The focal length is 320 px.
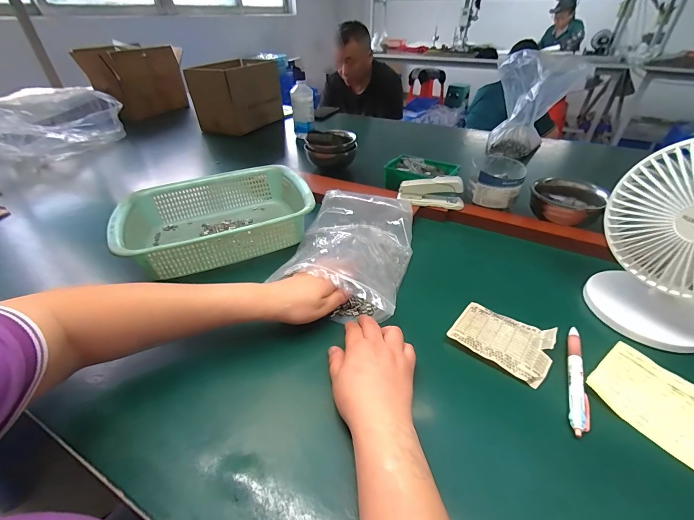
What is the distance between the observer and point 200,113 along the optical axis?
1066mm

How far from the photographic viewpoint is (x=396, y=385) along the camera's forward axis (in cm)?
29.8

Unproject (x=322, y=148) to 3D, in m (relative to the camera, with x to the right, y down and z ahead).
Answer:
(-0.061, -0.272, 0.778)

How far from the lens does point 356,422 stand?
0.886 feet

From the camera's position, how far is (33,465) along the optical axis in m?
0.424

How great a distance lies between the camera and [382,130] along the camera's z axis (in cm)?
133.0

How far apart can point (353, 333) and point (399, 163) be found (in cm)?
51.1

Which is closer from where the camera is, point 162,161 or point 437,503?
point 437,503

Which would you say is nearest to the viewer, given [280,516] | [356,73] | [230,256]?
[280,516]

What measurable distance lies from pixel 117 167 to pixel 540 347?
121.8cm

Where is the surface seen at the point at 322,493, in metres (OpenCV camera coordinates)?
(-0.020, 0.194, 0.266)

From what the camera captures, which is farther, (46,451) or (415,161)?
(415,161)

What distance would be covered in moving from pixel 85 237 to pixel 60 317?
127.4 cm

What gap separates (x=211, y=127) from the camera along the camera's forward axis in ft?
3.626

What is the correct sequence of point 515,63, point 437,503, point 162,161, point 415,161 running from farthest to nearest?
1. point 162,161
2. point 515,63
3. point 415,161
4. point 437,503

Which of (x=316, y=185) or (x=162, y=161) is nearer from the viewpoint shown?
(x=316, y=185)

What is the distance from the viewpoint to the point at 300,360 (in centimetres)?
36.6

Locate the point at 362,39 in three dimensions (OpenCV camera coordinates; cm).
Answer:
(7.4, -104.3, 151.5)

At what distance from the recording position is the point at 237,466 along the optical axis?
0.919 ft

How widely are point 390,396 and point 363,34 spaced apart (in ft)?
5.565

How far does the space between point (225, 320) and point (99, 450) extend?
0.508 feet

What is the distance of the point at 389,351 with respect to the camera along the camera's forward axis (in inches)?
12.93

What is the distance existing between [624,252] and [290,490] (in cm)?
45.3
